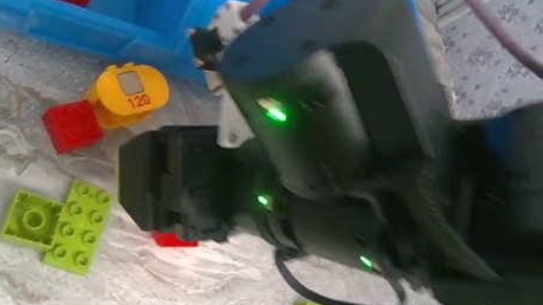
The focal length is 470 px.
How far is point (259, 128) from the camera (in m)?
0.171
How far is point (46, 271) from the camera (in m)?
0.317
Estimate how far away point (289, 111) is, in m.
0.159
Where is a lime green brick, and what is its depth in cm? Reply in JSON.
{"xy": [86, 208], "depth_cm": 34.0}
